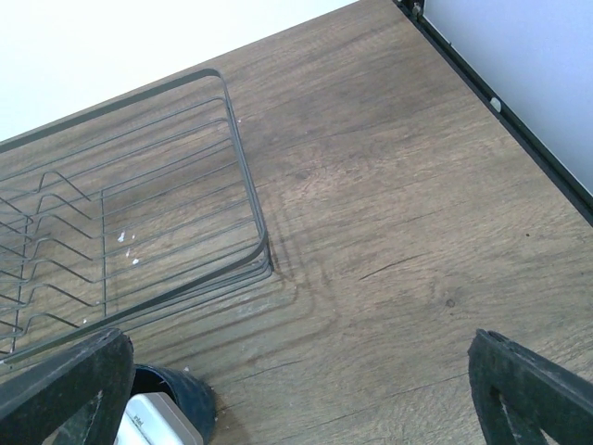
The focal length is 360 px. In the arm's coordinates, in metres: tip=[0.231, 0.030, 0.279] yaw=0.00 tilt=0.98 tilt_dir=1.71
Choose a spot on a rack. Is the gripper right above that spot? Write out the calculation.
Rack: at (132, 222)
Where the gripper would land: (360, 409)
Offset right in the image: about -0.276 m
Offset up in the image: about 0.220 m
Image right, in the arm's axes = (cos(yaw), sin(yaw)) = (cos(0.00), sin(0.00)) = (1.000, 0.000)
Image up, in the arm's axes = (-sin(yaw), cos(yaw)) = (0.000, 1.000)
Move = offset right * image right + offset up * image up = -0.276 * (1.000, 0.000) + 0.220 * (0.000, 1.000) = (-0.276, 0.220) m
New position = tip + move = (0.231, 0.030) + (-0.276, 0.220) = (-0.045, 0.250) m
Length of the move = sqrt((-0.276)^2 + 0.220^2) = 0.353 m
Lined up (within 0.02 m)? 0.353 >= 0.02, so no
